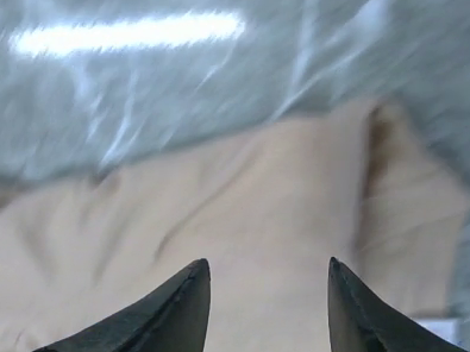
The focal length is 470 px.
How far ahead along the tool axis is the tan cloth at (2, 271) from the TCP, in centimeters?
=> Around 6.3 centimeters.
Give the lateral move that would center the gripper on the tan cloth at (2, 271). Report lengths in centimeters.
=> Left: 15.7 centimeters.
